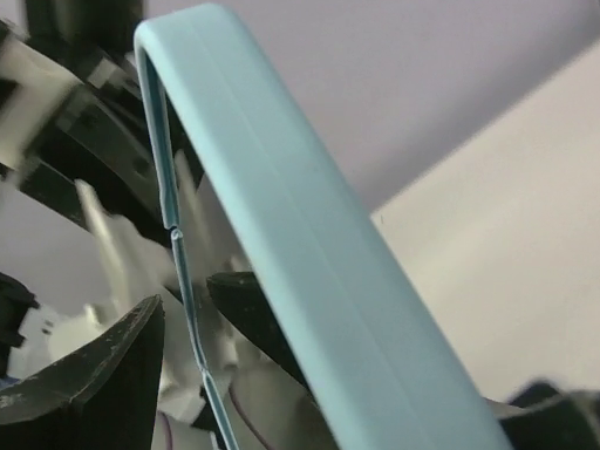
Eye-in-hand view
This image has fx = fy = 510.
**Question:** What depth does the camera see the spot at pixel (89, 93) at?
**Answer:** roughly 23.1 cm

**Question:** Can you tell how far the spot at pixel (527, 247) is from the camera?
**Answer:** roughly 62.1 cm

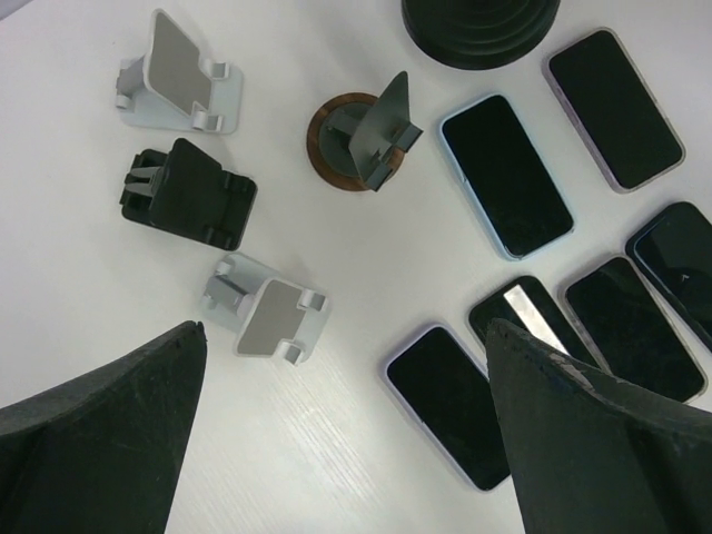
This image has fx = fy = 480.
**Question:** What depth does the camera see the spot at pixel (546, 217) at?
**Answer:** roughly 44.3 cm

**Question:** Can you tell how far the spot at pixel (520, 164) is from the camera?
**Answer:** roughly 44.5 cm

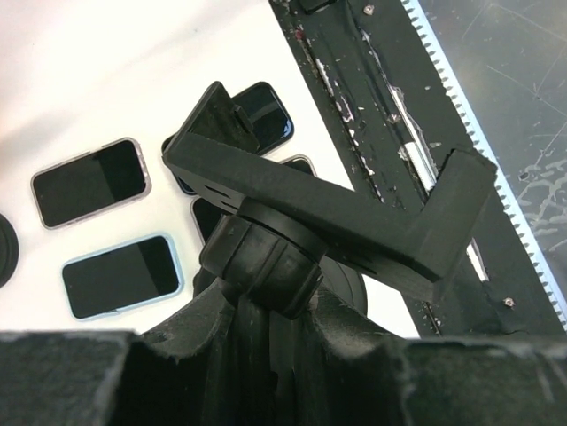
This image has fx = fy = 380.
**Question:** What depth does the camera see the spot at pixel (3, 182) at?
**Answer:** roughly 48.9 cm

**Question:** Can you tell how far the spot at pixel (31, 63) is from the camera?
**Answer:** roughly 48.9 cm

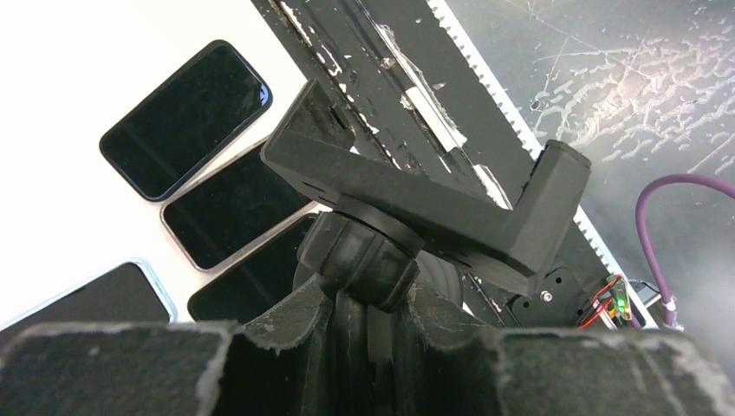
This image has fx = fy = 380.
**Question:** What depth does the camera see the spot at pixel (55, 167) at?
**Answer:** roughly 33.3 cm

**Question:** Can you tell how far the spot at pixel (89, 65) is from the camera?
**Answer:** roughly 33.1 cm

